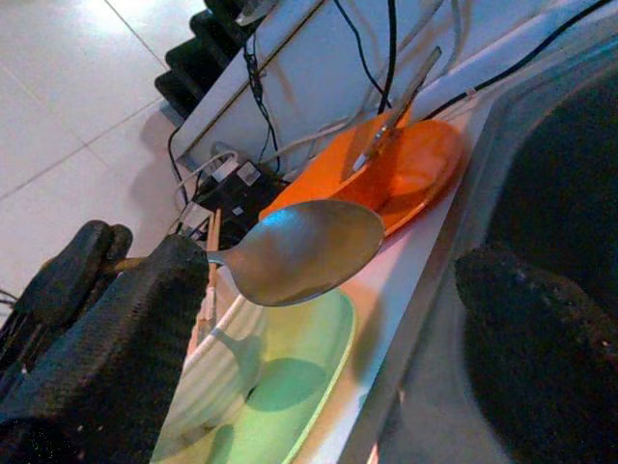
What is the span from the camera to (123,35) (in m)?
0.832

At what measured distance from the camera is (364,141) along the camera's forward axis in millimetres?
436

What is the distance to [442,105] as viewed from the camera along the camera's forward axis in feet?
1.450

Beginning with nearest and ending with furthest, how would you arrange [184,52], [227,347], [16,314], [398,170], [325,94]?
[16,314] → [227,347] → [398,170] → [325,94] → [184,52]

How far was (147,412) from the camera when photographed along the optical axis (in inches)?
2.68

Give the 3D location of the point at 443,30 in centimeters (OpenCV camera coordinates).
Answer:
(14.6, -21.8, 41.1)

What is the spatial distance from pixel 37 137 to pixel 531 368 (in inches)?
34.08

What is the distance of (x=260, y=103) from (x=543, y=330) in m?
0.594

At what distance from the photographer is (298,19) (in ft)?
1.555

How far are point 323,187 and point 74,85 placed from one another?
623 mm

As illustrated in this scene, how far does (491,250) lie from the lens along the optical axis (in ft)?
0.307

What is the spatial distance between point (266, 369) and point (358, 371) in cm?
8.4

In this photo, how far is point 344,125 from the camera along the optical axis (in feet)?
1.802

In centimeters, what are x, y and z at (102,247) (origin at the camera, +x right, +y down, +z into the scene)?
(-10.6, 0.8, 19.6)

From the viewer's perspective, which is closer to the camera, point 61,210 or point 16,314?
point 16,314

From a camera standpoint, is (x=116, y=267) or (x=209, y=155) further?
(x=209, y=155)

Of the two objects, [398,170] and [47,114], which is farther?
[47,114]

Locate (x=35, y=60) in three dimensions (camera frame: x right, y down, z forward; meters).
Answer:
(-0.530, -0.332, 0.734)

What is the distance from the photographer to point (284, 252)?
0.156 metres

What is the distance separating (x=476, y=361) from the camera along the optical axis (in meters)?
0.182

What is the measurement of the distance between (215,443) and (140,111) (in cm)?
75.8

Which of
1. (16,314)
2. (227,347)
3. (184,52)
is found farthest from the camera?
(184,52)

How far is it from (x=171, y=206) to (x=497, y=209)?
2.276 feet
